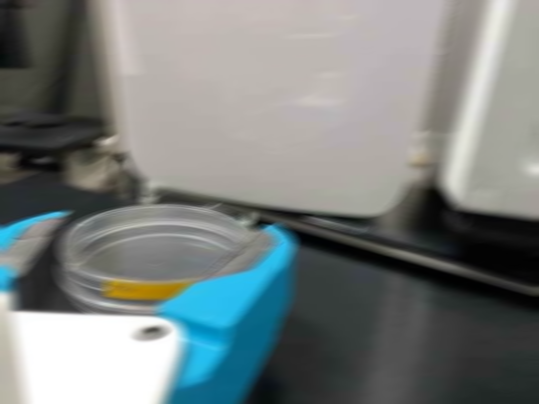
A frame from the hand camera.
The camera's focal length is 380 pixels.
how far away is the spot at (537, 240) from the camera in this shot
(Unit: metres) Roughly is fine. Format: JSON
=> {"result_m": 0.25}
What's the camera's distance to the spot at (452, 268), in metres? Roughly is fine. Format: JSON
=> {"result_m": 0.25}
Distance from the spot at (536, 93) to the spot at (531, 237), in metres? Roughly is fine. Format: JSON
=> {"result_m": 0.09}
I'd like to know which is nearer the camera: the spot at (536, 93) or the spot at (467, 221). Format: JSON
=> {"result": "spot at (536, 93)"}
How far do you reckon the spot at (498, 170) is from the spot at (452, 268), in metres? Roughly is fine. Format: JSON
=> {"result_m": 0.07}
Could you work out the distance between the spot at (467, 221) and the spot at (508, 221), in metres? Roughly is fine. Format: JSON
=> {"result_m": 0.03}
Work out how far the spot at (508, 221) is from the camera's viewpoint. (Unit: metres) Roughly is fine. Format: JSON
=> {"result_m": 0.25}
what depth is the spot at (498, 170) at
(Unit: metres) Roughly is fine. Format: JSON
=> {"result_m": 0.24}
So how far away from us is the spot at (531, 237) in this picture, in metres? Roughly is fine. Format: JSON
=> {"result_m": 0.25}
